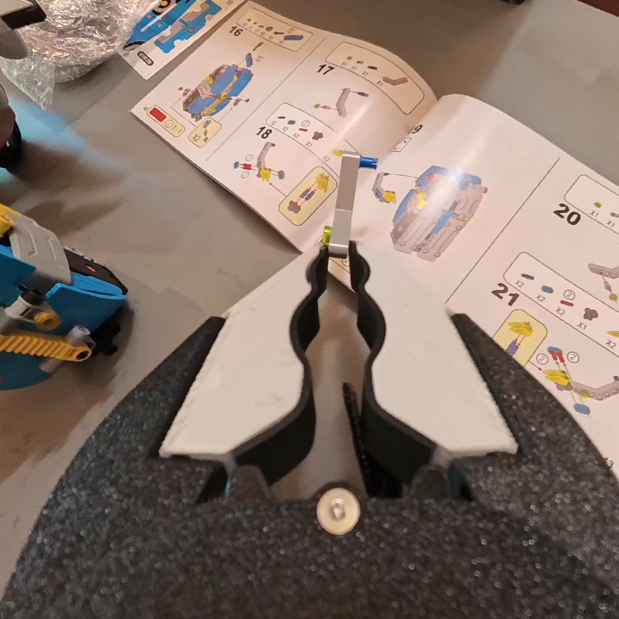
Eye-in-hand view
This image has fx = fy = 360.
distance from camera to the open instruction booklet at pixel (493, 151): 17.5 cm
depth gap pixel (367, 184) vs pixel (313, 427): 11.6 cm
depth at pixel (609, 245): 15.9 cm
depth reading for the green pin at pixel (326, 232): 14.9 cm
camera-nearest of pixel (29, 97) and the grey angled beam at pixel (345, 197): the grey angled beam at pixel (345, 197)
